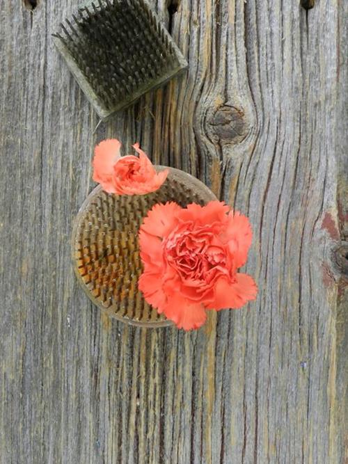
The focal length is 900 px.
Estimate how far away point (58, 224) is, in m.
0.542
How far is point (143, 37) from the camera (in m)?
0.510
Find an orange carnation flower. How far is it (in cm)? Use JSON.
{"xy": [194, 261], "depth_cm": 42.7}
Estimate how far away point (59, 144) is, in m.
0.541
